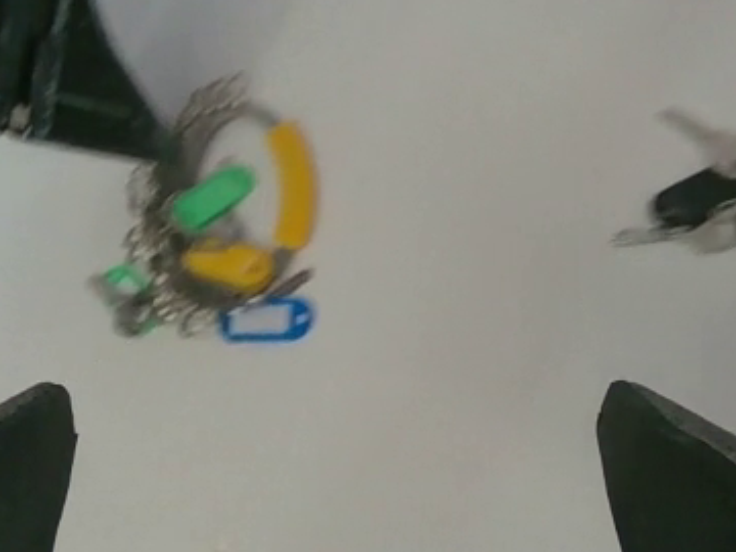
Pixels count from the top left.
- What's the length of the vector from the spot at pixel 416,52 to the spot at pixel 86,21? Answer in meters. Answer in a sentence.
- The estimated distance from the spot at pixel 86,21 to the spot at pixel 416,52 is 0.171 meters.
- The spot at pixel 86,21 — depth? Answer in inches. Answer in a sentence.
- The distance from the camera to the spot at pixel 86,21 is 16.2 inches.
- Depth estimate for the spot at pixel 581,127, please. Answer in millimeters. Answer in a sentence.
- From the lens, the spot at pixel 581,127 is about 427 millimeters away.
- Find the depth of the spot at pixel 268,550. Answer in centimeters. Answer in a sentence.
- The camera sees the spot at pixel 268,550 at a depth of 37.7 centimeters.
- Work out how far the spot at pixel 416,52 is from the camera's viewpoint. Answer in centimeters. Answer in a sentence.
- The spot at pixel 416,52 is at a depth of 47.8 centimeters.
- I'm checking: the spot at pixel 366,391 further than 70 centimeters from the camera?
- Nope
